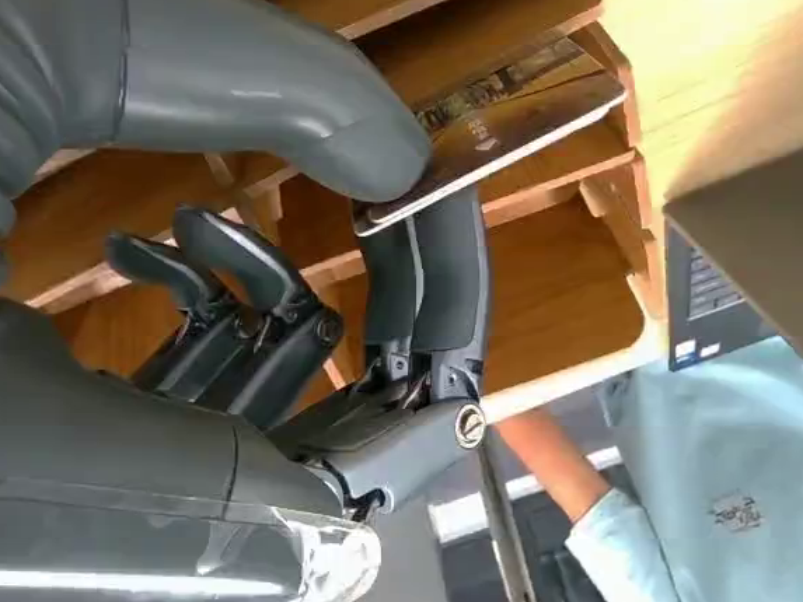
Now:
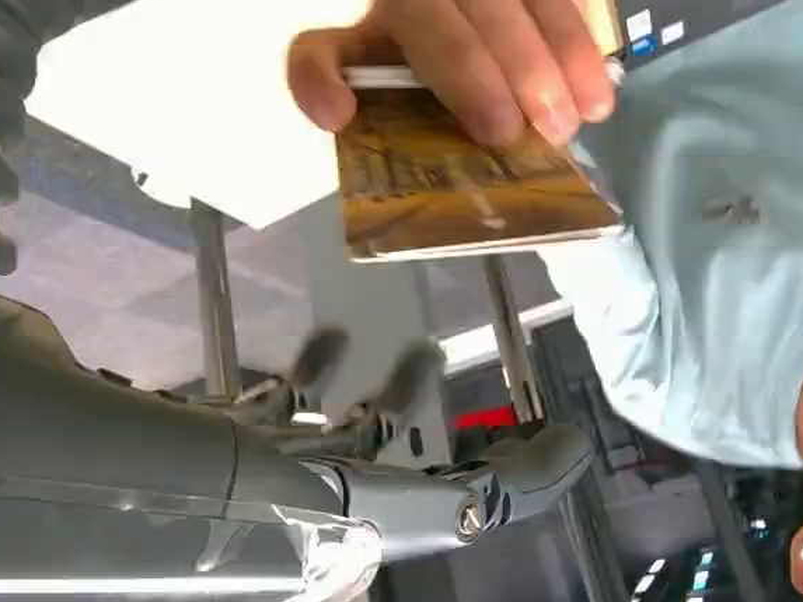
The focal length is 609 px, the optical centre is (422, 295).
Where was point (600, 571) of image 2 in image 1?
out of view
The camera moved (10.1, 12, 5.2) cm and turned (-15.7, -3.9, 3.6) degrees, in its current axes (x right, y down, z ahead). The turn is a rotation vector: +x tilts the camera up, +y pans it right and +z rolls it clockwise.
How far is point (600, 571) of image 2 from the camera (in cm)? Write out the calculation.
Match in image 1: out of view, so can't triangulate
Depth ≈ 287.5 cm
